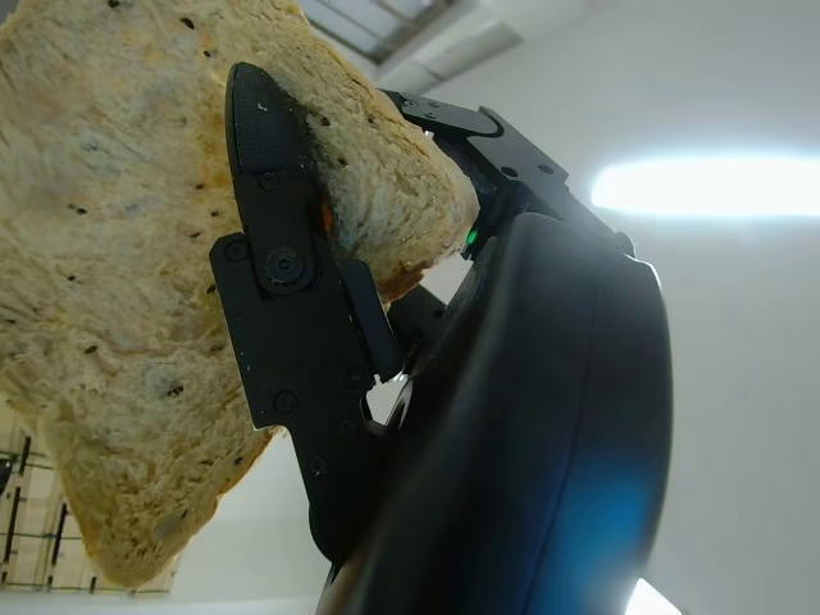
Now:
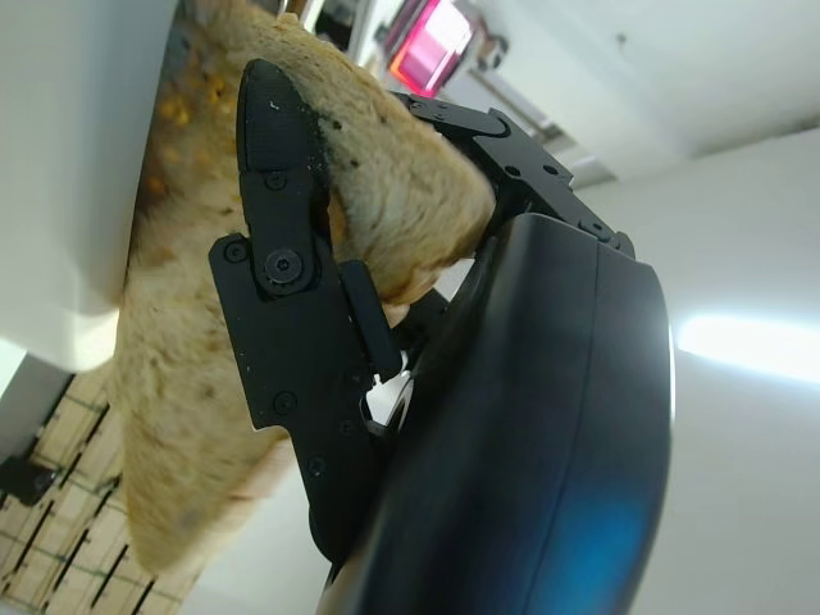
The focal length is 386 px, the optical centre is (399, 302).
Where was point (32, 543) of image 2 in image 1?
[13, 532]
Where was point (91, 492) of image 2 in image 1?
[55, 470]
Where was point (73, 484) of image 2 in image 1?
[34, 467]
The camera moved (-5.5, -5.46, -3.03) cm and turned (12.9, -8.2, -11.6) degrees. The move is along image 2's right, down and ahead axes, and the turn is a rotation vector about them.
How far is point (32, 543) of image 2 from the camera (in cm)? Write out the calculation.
In image 1: (13, 532)
Lens distortion: too large to triangulate
Depth by eye ~ 254.5 cm
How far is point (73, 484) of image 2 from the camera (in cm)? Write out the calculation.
In image 1: (34, 467)
Lens distortion: too large to triangulate
Depth by eye ~ 256.0 cm
